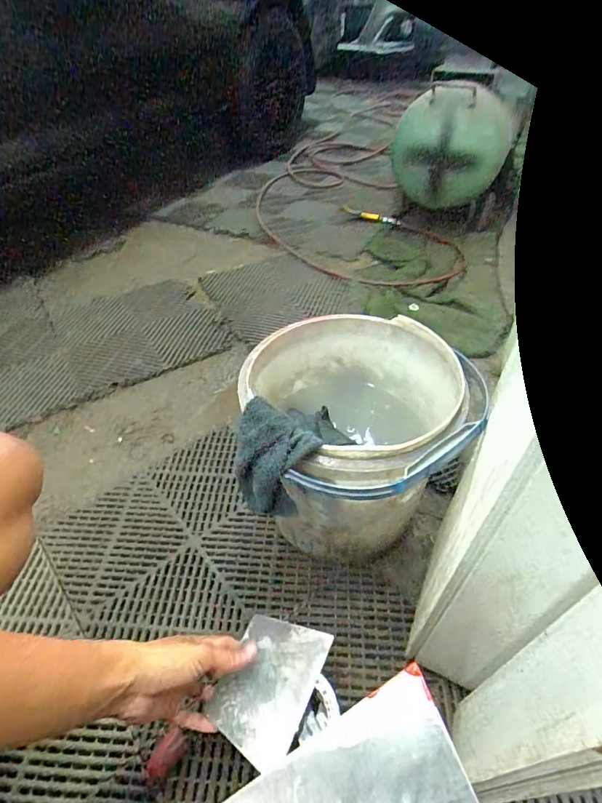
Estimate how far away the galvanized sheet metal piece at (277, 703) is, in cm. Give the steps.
Edge pixels: (318, 630), (259, 773)
Physical size ≈ 17.4 cm
Size in the image = sqrt((318 - 259)^2 + (773 - 630)^2) = 155 px
Focal length ≈ 430 px
Distance from the camera = focal length * physical size / size in the image = 430 * 17.4 / 155 = 48.3 cm
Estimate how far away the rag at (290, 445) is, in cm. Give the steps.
Edge pixels: (236, 444), (356, 444)
Physical size ≈ 14.3 cm
Size in the image = 356 - 236 = 120 px
Distance from the camera = focal length * physical size / size in the image = 430 * 14.3 / 120 = 51.2 cm
